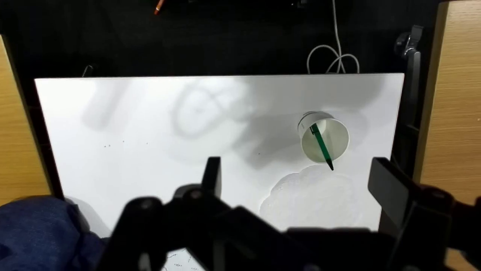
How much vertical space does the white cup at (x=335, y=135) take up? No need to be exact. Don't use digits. Ten centimetres.
